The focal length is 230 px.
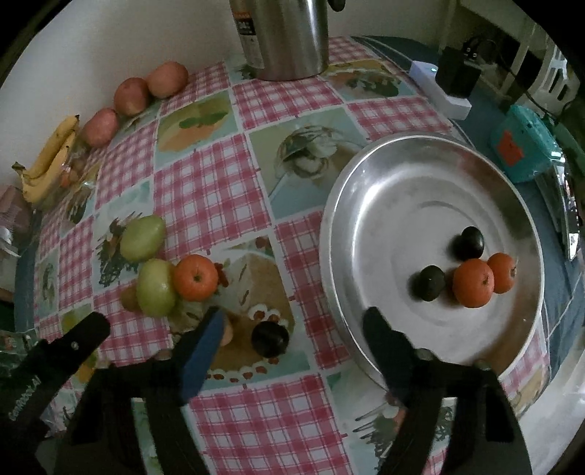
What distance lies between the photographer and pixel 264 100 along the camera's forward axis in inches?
9.39

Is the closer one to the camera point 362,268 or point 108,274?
point 362,268

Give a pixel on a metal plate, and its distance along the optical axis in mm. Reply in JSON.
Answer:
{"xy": [365, 204], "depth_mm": 180}

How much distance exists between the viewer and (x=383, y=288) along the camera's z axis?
0.165 metres

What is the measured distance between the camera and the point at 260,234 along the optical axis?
19.0cm

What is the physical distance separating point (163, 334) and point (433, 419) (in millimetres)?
212

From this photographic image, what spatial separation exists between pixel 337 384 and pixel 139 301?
17.3cm

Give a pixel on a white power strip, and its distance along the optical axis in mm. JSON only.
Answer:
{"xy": [439, 93], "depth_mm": 194}

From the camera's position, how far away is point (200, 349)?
7.9 cm

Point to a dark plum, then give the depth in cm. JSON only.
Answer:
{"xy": [269, 338], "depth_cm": 14.6}

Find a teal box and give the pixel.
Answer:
(523, 149)

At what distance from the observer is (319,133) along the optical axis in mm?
213

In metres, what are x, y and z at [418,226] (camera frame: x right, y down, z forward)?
(0.113, -0.022, 0.175)

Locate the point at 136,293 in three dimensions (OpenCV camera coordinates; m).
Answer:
(-0.132, 0.036, 0.156)

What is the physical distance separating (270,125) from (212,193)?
10.2cm

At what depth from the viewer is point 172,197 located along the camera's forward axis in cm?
21.4

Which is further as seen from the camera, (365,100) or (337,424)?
(365,100)

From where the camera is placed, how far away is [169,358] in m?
0.070

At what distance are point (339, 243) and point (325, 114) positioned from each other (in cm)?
16.2

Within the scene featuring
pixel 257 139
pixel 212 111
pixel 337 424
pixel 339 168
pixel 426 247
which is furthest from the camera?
pixel 212 111

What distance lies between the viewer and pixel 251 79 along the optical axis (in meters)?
0.264
